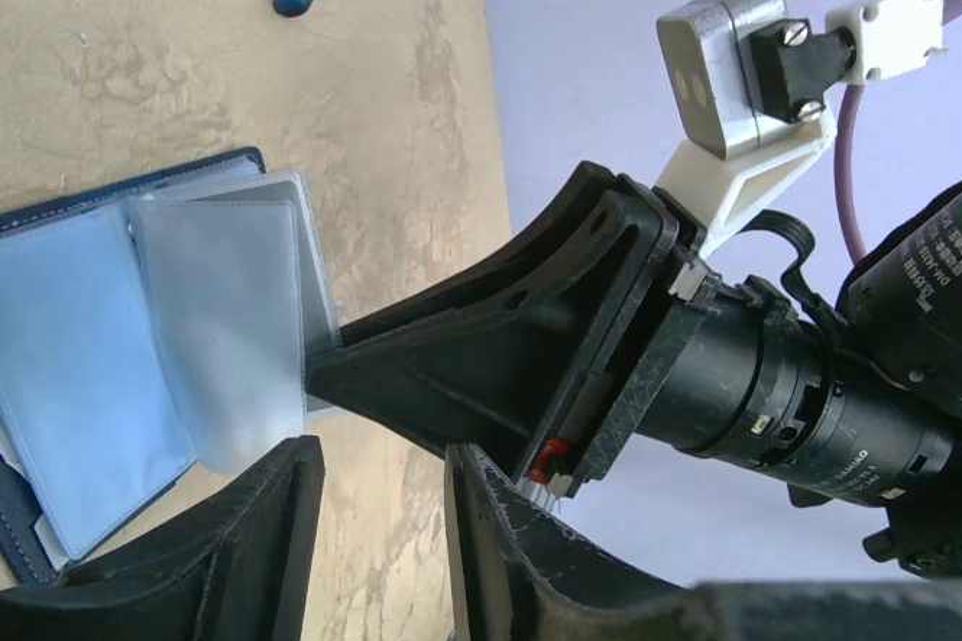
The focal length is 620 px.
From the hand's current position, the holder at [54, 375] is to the left.
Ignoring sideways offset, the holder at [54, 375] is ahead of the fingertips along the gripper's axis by 32 millimeters.
